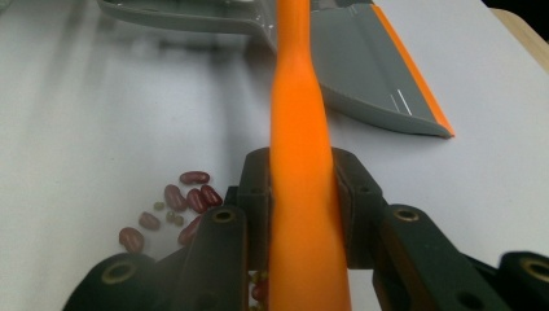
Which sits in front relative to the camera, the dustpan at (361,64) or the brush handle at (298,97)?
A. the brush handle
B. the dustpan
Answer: A
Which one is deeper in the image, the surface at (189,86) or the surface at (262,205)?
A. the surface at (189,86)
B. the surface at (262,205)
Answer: A
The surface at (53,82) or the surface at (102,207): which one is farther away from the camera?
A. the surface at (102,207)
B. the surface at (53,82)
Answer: B
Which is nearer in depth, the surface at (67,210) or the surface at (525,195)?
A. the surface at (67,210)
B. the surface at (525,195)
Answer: A
